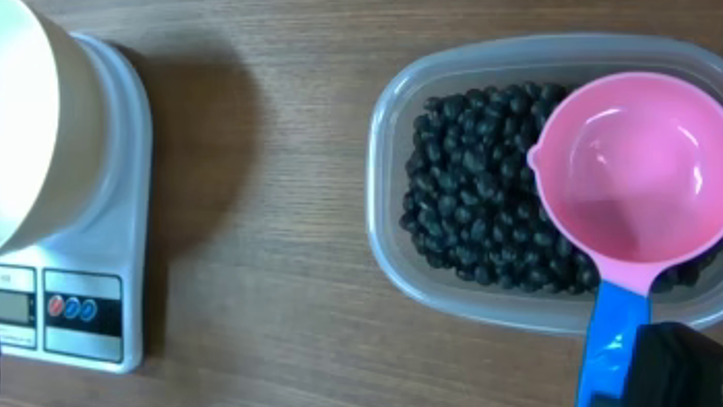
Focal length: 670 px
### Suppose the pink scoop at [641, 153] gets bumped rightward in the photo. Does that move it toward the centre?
No.

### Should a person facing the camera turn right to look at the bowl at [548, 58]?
No.

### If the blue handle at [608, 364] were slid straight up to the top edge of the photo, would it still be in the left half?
No.

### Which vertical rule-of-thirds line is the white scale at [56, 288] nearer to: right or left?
Left.

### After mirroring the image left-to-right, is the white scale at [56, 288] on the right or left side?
Right.

